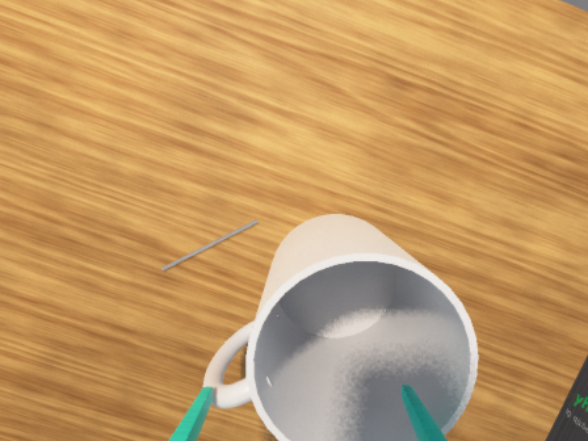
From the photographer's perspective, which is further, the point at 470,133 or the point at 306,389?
the point at 470,133

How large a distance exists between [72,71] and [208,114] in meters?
0.09

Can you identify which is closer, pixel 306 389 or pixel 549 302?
pixel 306 389

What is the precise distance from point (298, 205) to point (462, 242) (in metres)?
0.12

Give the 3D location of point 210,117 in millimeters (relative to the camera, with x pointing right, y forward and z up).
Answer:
(-55, 241, 68)

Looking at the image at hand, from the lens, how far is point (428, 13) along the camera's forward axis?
0.23 metres

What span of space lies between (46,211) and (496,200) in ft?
1.01

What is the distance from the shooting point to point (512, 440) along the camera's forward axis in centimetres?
27.1

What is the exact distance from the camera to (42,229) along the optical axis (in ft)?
0.83

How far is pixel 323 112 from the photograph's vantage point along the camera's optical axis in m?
0.24

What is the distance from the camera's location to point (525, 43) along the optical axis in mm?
230

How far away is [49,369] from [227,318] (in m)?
0.14

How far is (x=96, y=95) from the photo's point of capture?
0.24 metres

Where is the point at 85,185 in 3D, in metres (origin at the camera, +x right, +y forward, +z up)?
(-0.140, 0.249, 0.023)

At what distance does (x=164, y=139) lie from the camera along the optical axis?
24.3 cm

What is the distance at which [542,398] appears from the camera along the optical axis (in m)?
0.27
